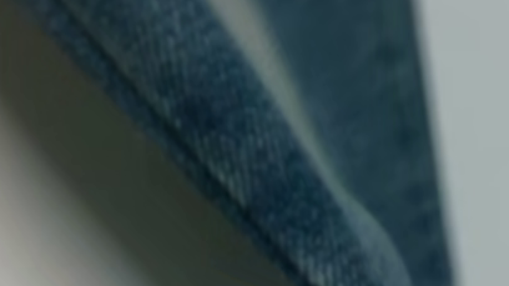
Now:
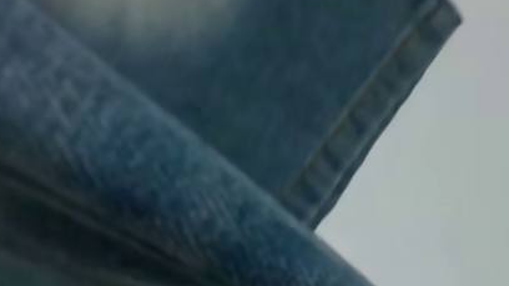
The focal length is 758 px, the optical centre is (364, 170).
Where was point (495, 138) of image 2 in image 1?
out of view
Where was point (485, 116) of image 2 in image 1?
out of view
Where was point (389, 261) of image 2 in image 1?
out of view
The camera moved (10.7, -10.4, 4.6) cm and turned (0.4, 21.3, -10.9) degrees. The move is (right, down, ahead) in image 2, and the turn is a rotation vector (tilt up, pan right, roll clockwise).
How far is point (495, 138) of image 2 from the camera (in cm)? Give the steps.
Same point in image 1: out of view, so can't triangulate
Depth ≈ 41.3 cm
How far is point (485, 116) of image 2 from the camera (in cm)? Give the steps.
Same point in image 1: out of view, so can't triangulate
Depth ≈ 40.5 cm
